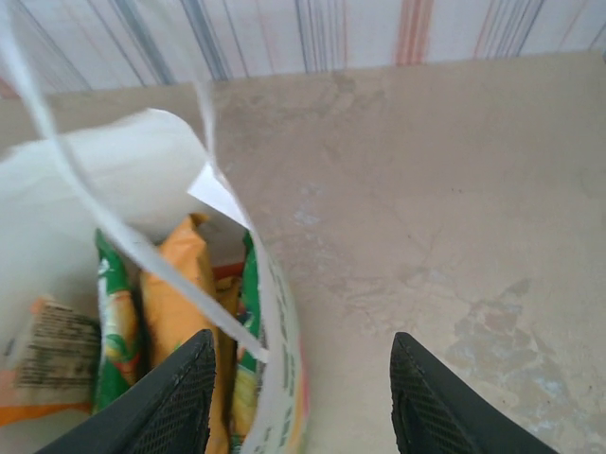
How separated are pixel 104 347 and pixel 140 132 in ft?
0.437

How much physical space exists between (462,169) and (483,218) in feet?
0.211

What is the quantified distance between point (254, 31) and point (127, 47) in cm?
17.9

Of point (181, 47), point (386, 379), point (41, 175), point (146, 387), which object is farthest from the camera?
point (181, 47)

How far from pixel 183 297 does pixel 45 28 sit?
18.69 inches

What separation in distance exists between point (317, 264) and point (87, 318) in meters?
0.222

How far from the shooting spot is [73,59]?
20.64 inches

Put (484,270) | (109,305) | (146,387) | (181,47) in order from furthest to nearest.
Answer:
(181,47)
(484,270)
(109,305)
(146,387)

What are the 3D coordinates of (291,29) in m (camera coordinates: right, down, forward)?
(-0.012, -0.249, 0.472)

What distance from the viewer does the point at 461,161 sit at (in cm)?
43.7

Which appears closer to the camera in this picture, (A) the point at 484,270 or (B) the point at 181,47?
(A) the point at 484,270

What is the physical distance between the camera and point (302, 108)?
0.504 metres

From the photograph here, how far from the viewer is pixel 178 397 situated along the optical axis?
7.0 centimetres

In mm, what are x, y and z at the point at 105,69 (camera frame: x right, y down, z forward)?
(-285, -227, 540)

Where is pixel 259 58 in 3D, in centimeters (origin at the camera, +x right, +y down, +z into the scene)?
(-5.6, -23.0, 51.3)

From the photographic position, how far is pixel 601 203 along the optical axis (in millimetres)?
393

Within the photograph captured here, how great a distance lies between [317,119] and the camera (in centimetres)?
49.2

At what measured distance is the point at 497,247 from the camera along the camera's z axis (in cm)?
38.8

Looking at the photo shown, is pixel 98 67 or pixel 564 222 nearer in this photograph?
pixel 564 222

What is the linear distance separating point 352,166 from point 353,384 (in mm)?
244

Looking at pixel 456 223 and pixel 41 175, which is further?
pixel 456 223

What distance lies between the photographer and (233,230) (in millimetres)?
266

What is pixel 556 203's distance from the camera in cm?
40.0
